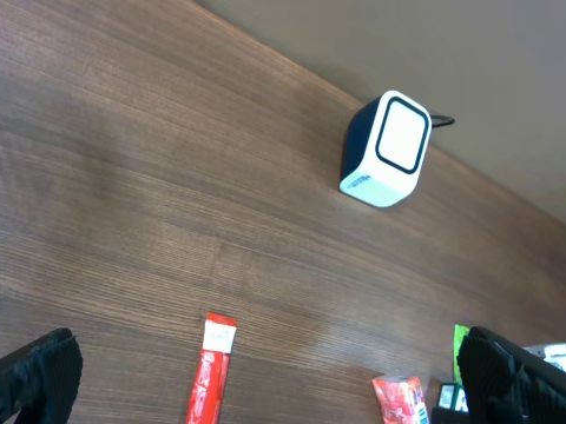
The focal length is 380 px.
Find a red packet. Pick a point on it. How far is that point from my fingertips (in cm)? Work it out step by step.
Where the fingertips would meet: at (268, 348), depth ≈ 9.5 cm
Red packet: at (206, 395), depth ≈ 34.3 cm
Ahead = object depth - fingertip depth = 34.3 - 9.5 = 24.8 cm
Right of the fingertips ≈ -5.8 cm
Down from the fingertips ≈ 13.0 cm
Distance = √(ahead² + right² + down²) = √(24.8² + (-5.8)² + 13.0²) = 28.6 cm
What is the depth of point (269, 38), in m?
0.507
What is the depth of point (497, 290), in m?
0.607
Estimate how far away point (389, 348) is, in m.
0.464
